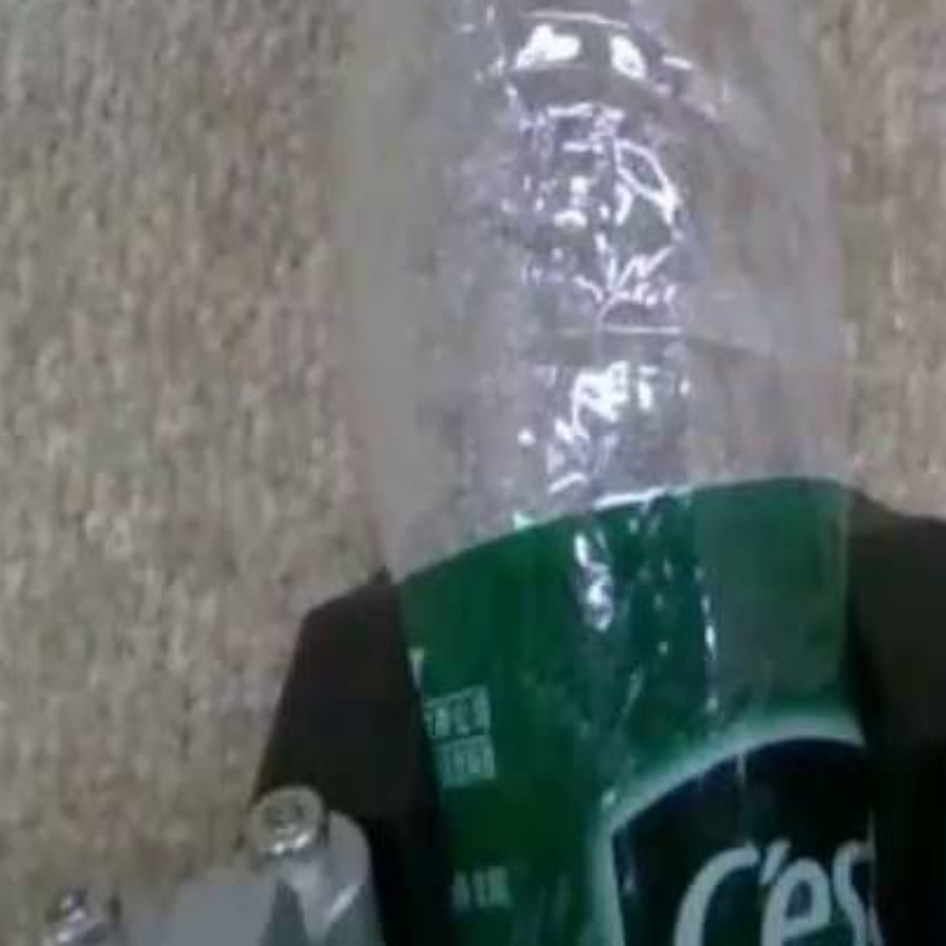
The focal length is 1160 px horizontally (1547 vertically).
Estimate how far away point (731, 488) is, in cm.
9.5
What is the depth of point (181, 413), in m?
0.126
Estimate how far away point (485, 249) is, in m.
0.100
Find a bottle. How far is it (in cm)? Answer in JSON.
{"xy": [581, 160], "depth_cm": 10.0}
